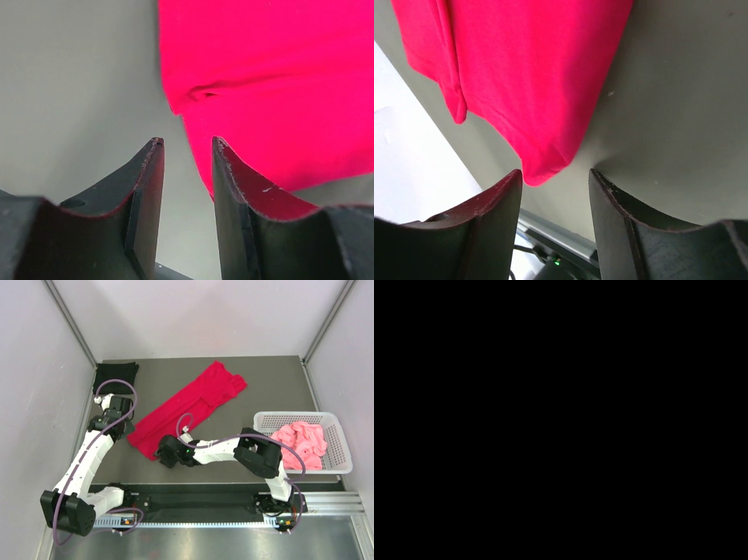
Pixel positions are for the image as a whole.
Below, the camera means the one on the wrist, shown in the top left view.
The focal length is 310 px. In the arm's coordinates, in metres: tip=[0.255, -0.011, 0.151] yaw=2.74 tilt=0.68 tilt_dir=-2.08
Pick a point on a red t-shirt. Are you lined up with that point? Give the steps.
Red t-shirt: at (309, 72)
Spot straight below the gripper: (175, 98)
Error right in the image: about 0.120 m
Error up in the image: about 0.021 m
Image right, in the arm's axes = (cos(yaw), sin(yaw)) = (cos(2.74), sin(2.74)) = (-0.920, 0.391)
Image up, in the arm's axes = (-sin(yaw), cos(yaw)) = (-0.391, -0.920)
Move = error right * image right + error up * image up = 0.120 * (-0.920, 0.391) + 0.021 * (-0.391, -0.920) = (-0.119, 0.028) m
Goal = tip + move = (0.255, -0.011) + (-0.119, 0.028) = (0.136, 0.017) m
Distance to move = sqrt((-0.119)^2 + 0.028^2) = 0.122 m
Lined up (within 0.02 m)? 0.122 >= 0.02, so no
